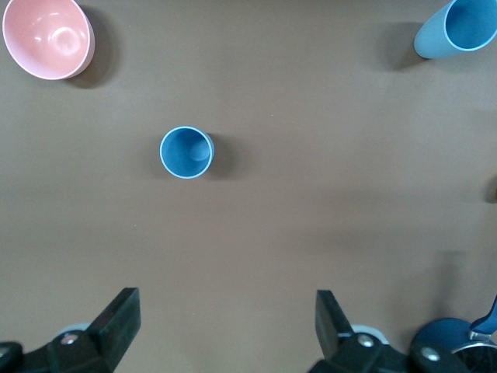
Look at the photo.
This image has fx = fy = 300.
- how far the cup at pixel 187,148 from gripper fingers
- 16.6 inches.
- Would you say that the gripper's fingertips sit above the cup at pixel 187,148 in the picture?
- No.
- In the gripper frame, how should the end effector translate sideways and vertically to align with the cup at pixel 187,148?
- Left: 4.0 inches, up: 3.4 inches.
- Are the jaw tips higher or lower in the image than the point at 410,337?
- Higher.
